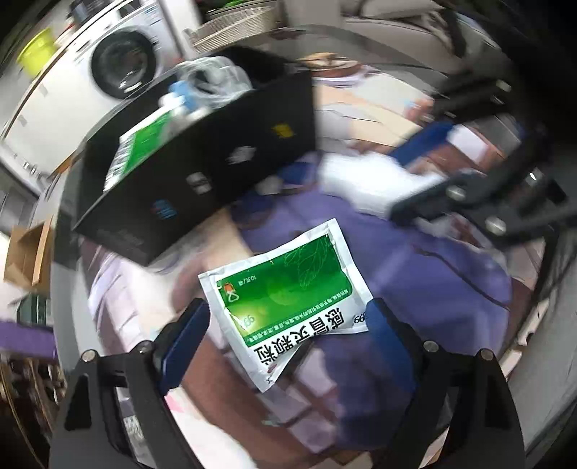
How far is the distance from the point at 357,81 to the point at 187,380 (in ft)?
1.184

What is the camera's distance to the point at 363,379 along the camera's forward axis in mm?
111

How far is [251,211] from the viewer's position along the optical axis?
0.544ft

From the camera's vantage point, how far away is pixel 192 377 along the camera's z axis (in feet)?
0.404

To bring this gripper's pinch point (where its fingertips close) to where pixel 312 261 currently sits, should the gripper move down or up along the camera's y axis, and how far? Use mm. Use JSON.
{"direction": "up", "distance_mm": 21}

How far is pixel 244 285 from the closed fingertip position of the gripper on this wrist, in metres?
0.027

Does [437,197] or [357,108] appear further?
[357,108]

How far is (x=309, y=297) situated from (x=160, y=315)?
114 millimetres

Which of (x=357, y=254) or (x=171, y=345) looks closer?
(x=171, y=345)

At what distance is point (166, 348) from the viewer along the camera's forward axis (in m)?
0.068

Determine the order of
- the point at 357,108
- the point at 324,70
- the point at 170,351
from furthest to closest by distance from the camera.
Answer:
the point at 324,70
the point at 357,108
the point at 170,351

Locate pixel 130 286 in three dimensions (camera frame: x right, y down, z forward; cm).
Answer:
(-13.8, 4.1, 15.6)

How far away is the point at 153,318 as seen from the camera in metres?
0.143

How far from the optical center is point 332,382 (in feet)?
0.372

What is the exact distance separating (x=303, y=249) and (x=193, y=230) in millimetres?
90

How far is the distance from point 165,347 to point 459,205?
127mm

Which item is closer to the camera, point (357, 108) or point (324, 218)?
point (324, 218)

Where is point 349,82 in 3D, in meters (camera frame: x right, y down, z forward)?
(0.081, -0.204, 0.225)

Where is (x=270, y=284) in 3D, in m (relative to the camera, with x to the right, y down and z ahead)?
(-0.010, 0.027, 0.134)

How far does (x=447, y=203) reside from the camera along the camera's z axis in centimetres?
7.5

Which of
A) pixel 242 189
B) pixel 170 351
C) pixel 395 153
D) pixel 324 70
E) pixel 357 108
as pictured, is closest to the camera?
pixel 170 351

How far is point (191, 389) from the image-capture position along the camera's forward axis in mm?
119

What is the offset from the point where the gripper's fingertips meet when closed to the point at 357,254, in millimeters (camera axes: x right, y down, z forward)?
(47, -26, 12)

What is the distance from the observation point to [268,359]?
0.397 ft

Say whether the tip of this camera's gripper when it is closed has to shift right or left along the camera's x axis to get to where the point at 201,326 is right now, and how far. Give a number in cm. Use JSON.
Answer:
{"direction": "left", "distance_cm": 4.1}

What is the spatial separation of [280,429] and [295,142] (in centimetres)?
20.9

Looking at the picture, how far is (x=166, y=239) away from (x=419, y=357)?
0.181m
